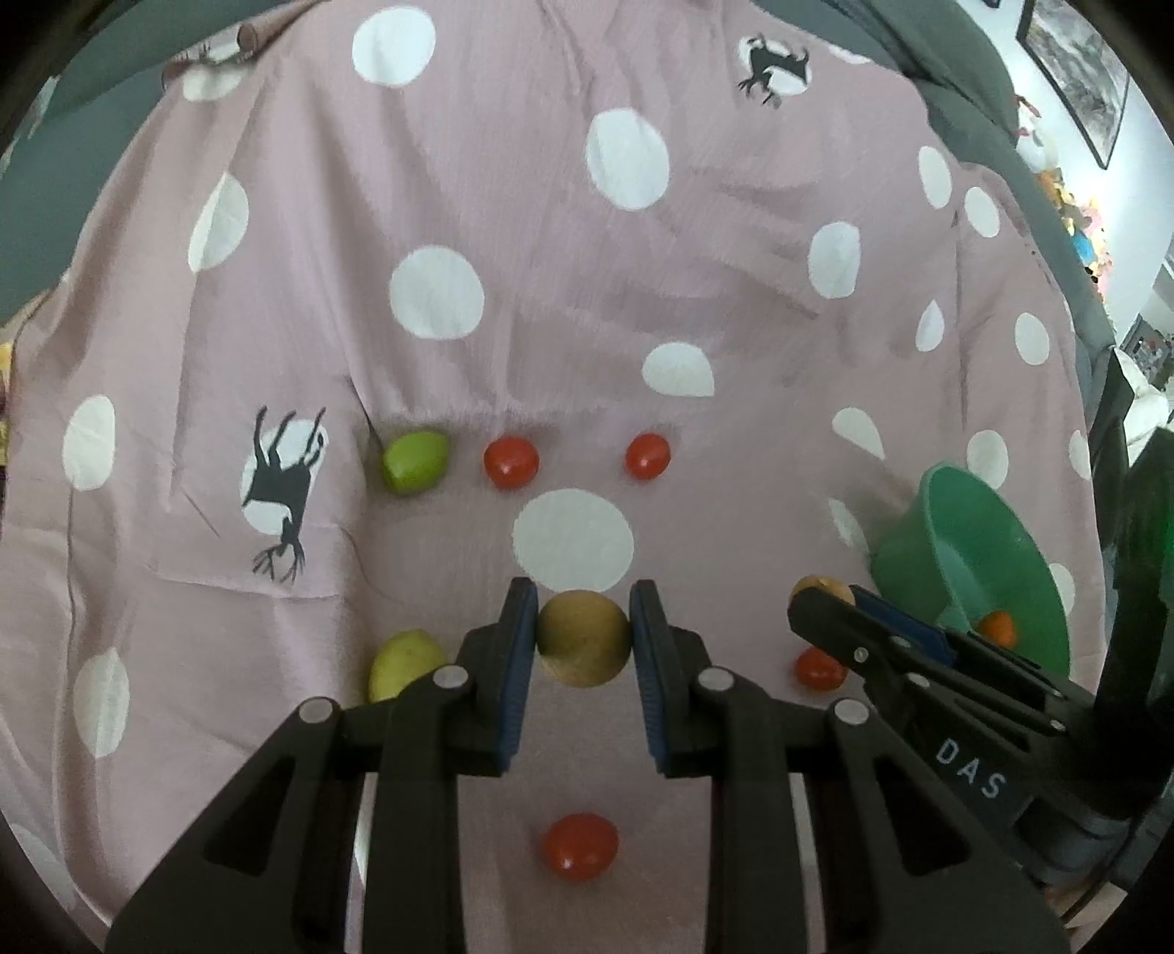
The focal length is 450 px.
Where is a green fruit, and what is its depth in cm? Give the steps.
Location: (413, 461)
Endpoints: (415, 431), (415, 493)
Apparent size = 493 - 431 = 62 px
Physical size ≈ 3.4 cm
Distance from the camera = focal length × physical size / apparent size = 450 × 3.4 / 62 = 24.7 cm
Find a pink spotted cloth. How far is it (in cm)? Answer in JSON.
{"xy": [572, 227], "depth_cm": 27.5}
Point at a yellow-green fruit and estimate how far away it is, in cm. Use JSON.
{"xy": [409, 654], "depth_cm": 15.9}
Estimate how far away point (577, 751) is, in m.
0.172
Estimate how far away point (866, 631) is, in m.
0.116
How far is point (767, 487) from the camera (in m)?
0.286
